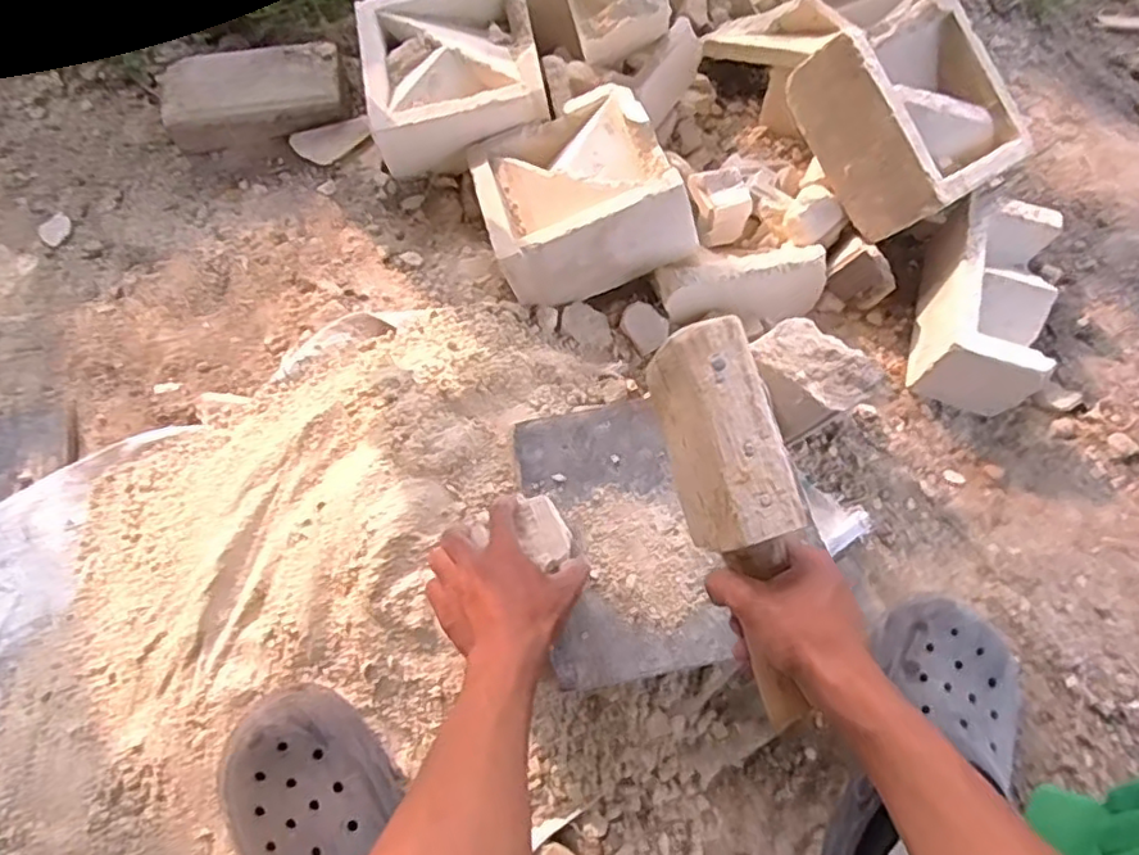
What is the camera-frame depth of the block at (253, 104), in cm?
90.2
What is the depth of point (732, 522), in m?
0.449
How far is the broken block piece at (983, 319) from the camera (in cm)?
76.2
